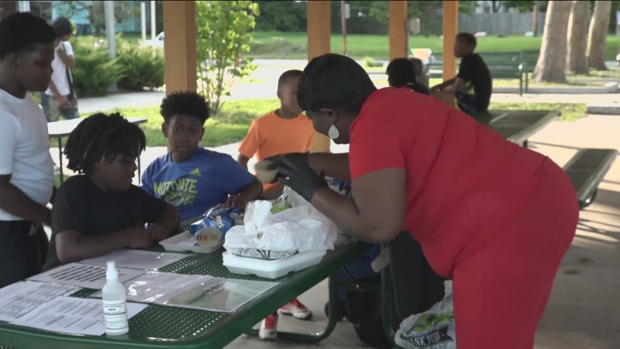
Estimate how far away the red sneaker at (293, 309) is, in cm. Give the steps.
Edges: (279, 308), (312, 317)
True size across the line of sight ≈ 18.7 cm
Size in pixels = sqrt((312 - 279)^2 + (317 - 308)^2) = 34 px
Focal length ≈ 750 px
Distance from the camera = focal length * true size / size in pixels = 750 * 18.7 / 34 = 412.5 cm
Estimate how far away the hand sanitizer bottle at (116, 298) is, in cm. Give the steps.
Edges: (111, 261), (117, 335)
True size across the line of sight ≈ 17.6 cm
Size in pixels = sqrt((117 - 111)^2 + (335 - 261)^2) = 74 px
Distance from the camera = focal length * true size / size in pixels = 750 * 17.6 / 74 = 178.4 cm
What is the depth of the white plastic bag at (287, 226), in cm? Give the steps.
Edges: (227, 231), (335, 243)
True size across the line of sight ≈ 33.8 cm
Size in pixels = sqrt((335 - 227)^2 + (243 - 231)^2) = 109 px
Distance from the camera = focal length * true size / size in pixels = 750 * 33.8 / 109 = 232.6 cm
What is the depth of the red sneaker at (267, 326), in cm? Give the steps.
Edges: (270, 314), (270, 340)
True size across the line of sight ≈ 12.9 cm
Size in pixels = 340 - 314 = 26 px
Distance from the camera = focal length * true size / size in pixels = 750 * 12.9 / 26 = 372.1 cm
